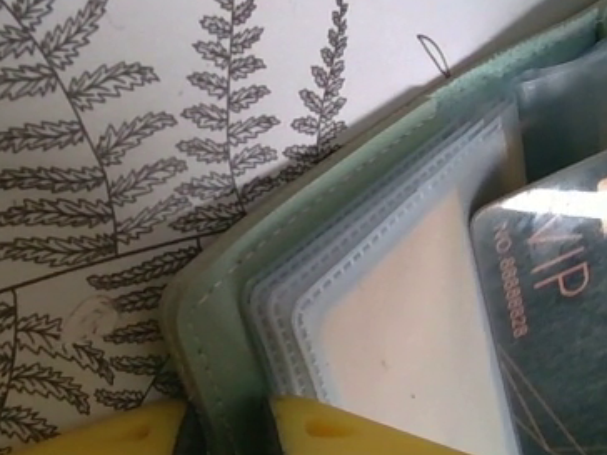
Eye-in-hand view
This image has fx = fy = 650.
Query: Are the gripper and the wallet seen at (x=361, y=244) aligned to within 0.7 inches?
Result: no
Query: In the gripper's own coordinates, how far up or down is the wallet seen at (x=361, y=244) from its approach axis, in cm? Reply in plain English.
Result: The gripper's vertical error to the wallet seen at (x=361, y=244), expressed in its own frame, is 2.3 centimetres up.
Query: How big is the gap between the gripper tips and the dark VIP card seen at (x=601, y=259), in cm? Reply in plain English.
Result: The dark VIP card seen at (x=601, y=259) sits 7.1 centimetres from the gripper's fingertips.
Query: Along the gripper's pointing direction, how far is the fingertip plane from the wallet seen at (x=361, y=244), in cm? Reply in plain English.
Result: The approach depth from the fingertips to the wallet seen at (x=361, y=244) is about 1.1 centimetres.
